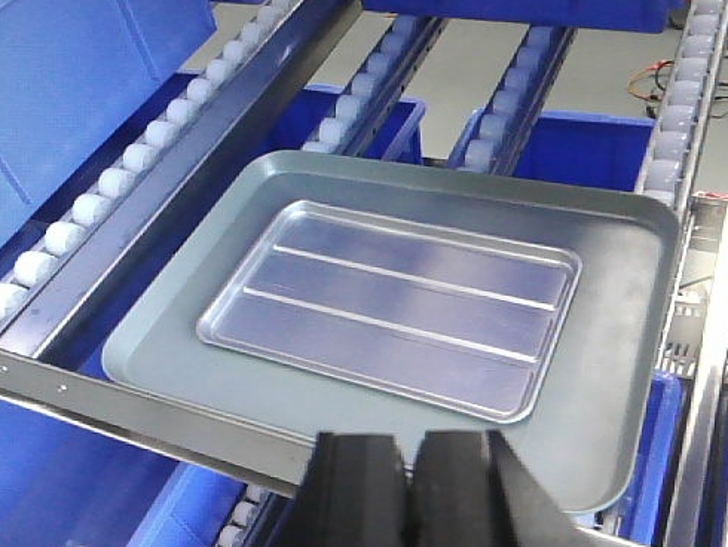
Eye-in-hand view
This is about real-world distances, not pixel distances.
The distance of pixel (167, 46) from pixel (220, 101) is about 10 cm.
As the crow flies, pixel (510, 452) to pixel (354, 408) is 32 cm.
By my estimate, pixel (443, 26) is 81 cm from the camera.
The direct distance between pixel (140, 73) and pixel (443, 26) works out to 33 cm.
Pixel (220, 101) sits 65 cm from the camera.
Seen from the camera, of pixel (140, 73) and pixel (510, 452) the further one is pixel (140, 73).
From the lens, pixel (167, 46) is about 70 cm away.
